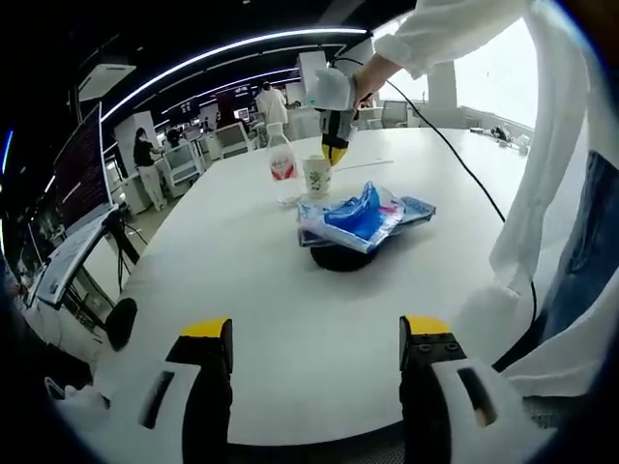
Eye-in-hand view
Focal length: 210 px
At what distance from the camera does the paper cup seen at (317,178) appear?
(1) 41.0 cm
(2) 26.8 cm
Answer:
(1) 41.0 cm
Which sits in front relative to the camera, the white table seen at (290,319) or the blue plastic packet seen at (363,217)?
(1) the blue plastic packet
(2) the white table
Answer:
(2) the white table
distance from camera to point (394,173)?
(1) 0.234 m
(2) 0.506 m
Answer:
(2) 0.506 m
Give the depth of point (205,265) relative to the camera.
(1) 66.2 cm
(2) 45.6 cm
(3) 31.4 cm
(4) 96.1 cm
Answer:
(3) 31.4 cm
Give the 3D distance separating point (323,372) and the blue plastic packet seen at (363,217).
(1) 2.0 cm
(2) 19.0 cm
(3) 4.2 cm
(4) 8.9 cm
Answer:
(2) 19.0 cm
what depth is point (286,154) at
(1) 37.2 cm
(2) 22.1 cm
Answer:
(1) 37.2 cm
